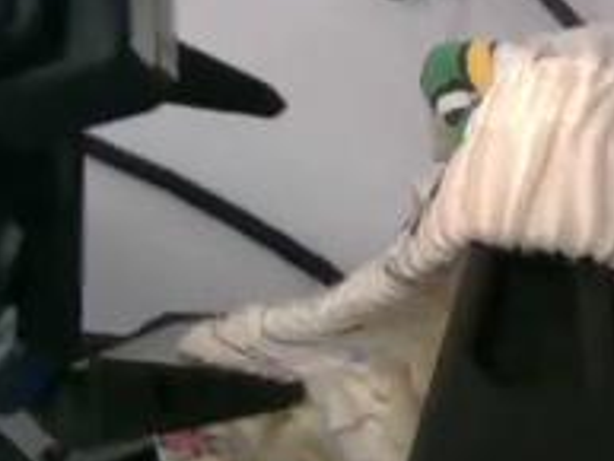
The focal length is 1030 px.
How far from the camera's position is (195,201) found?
105.1 cm

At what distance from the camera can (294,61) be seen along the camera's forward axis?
1.102 m

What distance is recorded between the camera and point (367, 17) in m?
1.112

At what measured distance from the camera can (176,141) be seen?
108.3 centimetres

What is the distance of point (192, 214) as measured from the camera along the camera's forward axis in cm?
105.0
